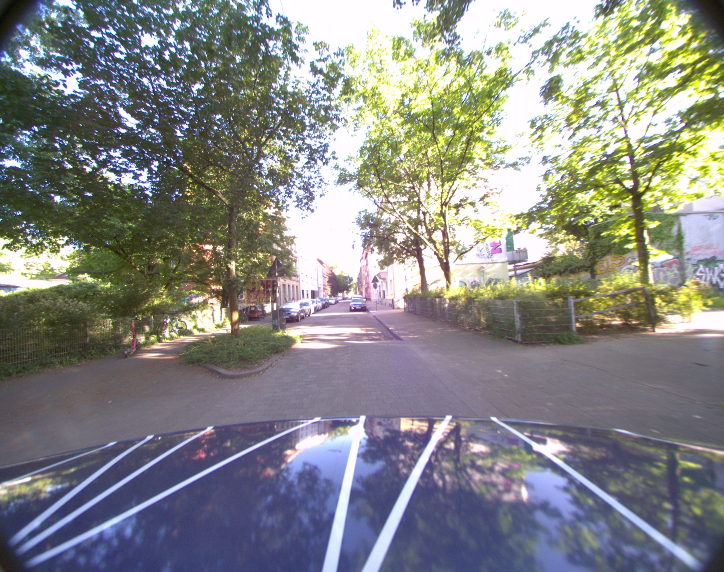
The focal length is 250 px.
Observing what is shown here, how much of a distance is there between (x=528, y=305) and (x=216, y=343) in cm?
933

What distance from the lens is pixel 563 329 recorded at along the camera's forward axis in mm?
6462

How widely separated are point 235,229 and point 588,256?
64.2 feet

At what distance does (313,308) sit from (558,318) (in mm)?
20821

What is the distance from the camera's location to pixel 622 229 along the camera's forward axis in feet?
27.7

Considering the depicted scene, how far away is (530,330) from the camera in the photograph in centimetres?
633

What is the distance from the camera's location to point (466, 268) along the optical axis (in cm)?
2451

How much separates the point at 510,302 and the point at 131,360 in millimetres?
11834

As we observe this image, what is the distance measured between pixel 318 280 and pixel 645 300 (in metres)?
54.3

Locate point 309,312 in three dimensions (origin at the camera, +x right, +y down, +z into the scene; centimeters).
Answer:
(-492, 214, 2331)

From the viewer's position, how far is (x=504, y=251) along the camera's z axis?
24.8m

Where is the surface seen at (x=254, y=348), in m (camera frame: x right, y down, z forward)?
(-2.80, 1.53, 6.51)

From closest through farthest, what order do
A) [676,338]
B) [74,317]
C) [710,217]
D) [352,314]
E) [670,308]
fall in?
[676,338] → [74,317] → [670,308] → [710,217] → [352,314]

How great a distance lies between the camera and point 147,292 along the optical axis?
11.2 metres

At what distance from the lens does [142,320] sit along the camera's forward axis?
10995 millimetres

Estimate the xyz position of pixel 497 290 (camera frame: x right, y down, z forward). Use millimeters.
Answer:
(4114, 59, 7836)

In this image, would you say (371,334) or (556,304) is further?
(371,334)

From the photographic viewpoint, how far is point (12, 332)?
643 cm

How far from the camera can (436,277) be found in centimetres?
2442

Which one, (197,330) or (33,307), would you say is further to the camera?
(197,330)

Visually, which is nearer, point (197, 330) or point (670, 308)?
point (670, 308)

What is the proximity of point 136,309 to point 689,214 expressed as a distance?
28065mm

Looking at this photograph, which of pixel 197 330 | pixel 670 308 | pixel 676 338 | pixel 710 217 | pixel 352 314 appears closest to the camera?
pixel 676 338
